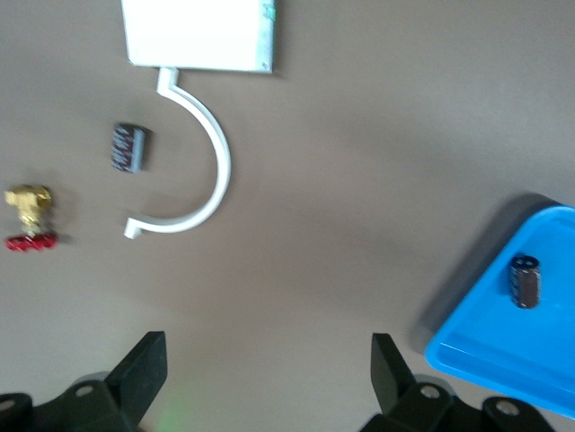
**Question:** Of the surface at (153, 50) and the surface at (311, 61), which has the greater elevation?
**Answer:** The surface at (153, 50).

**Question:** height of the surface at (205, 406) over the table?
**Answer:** ~0.0 centimetres.

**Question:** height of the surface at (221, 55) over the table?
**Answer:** ~3.9 centimetres.

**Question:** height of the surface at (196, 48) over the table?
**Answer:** ~3.9 centimetres.

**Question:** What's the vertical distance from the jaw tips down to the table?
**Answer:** ~25.8 centimetres.

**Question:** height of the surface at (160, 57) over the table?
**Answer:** ~3.9 centimetres.

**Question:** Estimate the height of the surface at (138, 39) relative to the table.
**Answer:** ~4.0 centimetres.

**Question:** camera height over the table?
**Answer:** ~38.0 centimetres.

